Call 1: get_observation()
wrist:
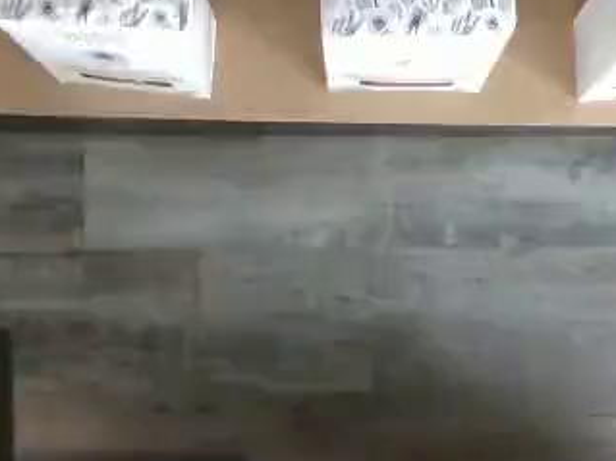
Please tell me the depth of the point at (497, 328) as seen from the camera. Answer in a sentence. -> The distance between the lens and the point at (497, 328) is 38.9 inches.
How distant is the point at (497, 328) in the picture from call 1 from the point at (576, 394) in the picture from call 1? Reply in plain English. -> Straight-line distance, the point at (576, 394) in the picture from call 1 to the point at (497, 328) in the picture from call 1: 3.4 inches.
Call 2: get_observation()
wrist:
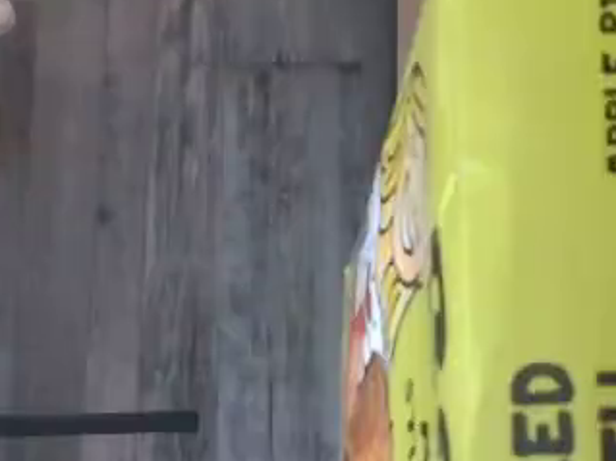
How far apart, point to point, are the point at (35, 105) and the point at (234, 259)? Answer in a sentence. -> Between the point at (35, 105) and the point at (234, 259), the distance is 9.7 inches.
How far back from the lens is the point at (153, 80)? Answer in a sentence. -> The range from the camera to the point at (153, 80) is 45.1 inches.
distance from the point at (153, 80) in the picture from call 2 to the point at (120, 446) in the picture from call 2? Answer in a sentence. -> The point at (153, 80) in the picture from call 2 and the point at (120, 446) in the picture from call 2 are 14.1 inches apart.
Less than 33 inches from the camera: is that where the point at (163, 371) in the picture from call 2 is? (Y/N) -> N
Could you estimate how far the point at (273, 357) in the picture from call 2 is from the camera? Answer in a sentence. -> The depth of the point at (273, 357) in the picture from call 2 is 41.3 inches.
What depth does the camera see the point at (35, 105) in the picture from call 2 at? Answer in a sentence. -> The camera sees the point at (35, 105) in the picture from call 2 at a depth of 44.7 inches.
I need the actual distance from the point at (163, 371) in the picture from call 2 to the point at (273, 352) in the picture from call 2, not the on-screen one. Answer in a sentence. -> Measured point to point, the point at (163, 371) in the picture from call 2 and the point at (273, 352) in the picture from call 2 are 4.0 inches apart.
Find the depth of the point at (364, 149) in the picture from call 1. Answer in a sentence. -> The image puts the point at (364, 149) in the picture from call 1 at a depth of 39.7 inches.
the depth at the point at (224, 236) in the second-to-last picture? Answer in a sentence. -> From where the picture was taken, the point at (224, 236) in the second-to-last picture is about 39.5 inches away.
